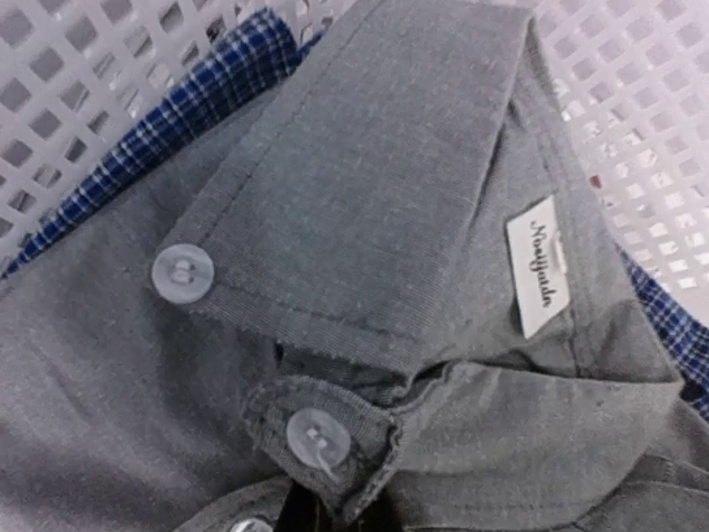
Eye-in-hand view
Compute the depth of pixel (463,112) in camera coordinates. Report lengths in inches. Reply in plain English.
Pixel (463,112) appears at a camera distance of 3.8 in.
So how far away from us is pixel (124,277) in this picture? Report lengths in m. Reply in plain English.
Pixel (124,277) appears at a camera distance of 0.110 m.
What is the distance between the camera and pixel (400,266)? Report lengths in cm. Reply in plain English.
From the viewpoint of this photo, pixel (400,266) is 8.7 cm away.
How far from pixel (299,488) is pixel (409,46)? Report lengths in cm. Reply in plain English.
The Euclidean distance from pixel (409,46) to pixel (299,488) measures 10.5 cm.
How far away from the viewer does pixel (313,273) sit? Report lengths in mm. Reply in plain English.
Relative to the camera, pixel (313,273) sits at a depth of 87 mm.
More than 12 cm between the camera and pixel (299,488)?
no
